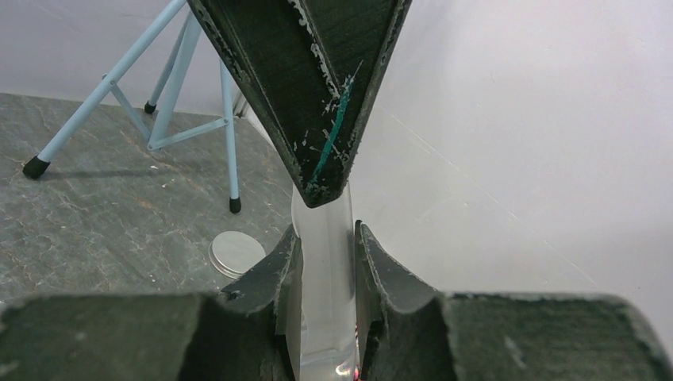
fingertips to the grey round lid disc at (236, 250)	15.1 inches.
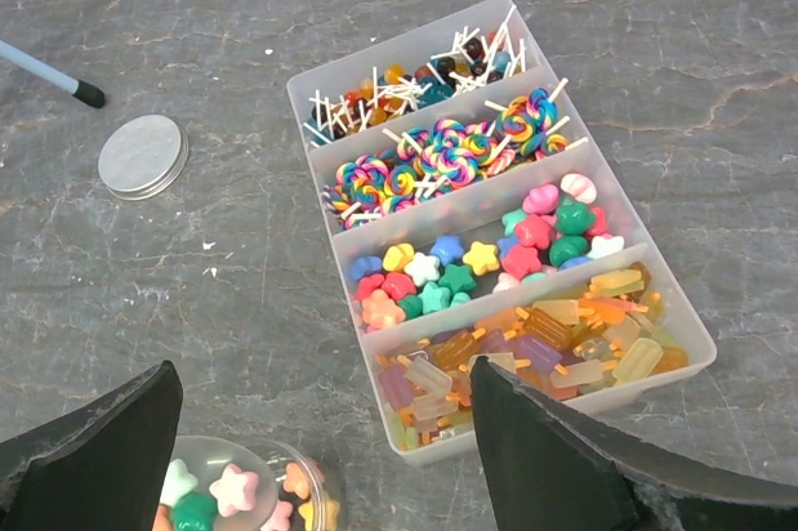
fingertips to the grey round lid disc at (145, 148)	16.2 inches.
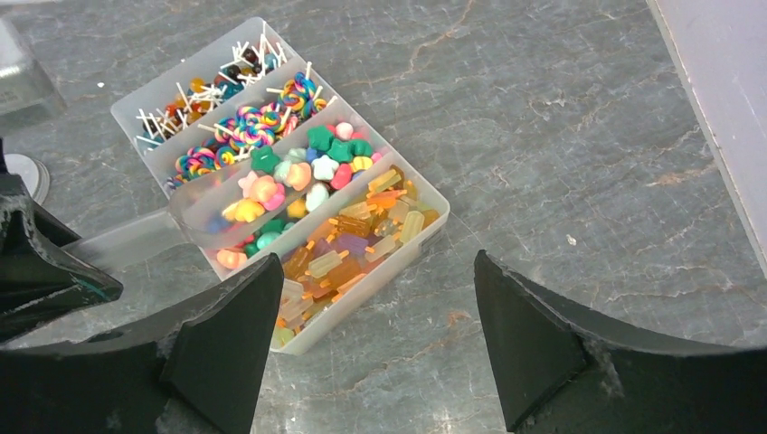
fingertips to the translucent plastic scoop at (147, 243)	7.9 inches.
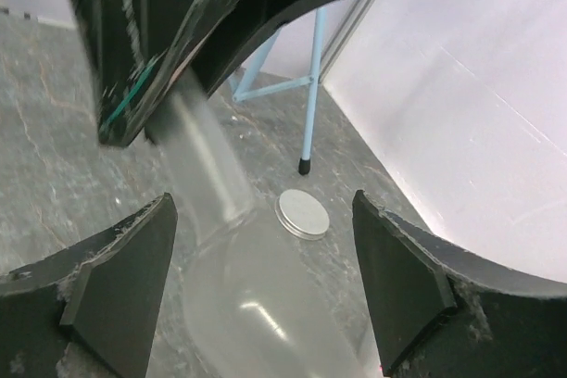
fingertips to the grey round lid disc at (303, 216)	16.7 inches.
